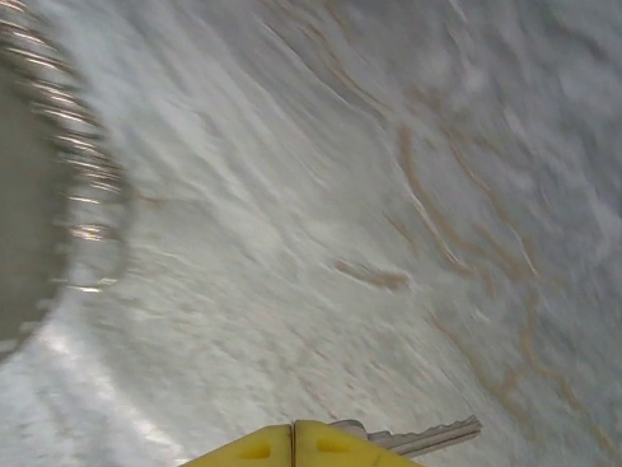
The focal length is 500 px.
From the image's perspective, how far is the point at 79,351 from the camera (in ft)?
0.535

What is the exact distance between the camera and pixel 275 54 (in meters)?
0.173

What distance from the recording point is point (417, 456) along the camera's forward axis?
0.492ft

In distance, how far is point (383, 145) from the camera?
0.543 ft

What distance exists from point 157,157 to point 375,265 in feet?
0.273

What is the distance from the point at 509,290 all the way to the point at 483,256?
13 millimetres

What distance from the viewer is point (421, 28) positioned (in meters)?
0.170

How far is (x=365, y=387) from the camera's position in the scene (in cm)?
15.5

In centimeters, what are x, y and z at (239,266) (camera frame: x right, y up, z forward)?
(-2.4, -1.1, 16.3)

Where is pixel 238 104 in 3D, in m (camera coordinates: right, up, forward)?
(-0.025, 0.044, 0.171)

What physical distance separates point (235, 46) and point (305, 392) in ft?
0.392

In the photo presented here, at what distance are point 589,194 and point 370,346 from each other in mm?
83

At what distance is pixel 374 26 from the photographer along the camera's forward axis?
172mm

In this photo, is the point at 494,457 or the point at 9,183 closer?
the point at 494,457

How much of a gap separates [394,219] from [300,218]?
1.20 inches

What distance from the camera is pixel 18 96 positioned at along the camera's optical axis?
178 millimetres

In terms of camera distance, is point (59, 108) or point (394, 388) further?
point (59, 108)

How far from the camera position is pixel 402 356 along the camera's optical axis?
0.156 metres

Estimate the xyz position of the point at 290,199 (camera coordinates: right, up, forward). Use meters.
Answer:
(-0.007, 0.011, 0.165)

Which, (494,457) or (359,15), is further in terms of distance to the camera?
(359,15)

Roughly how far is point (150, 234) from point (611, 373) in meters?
0.152
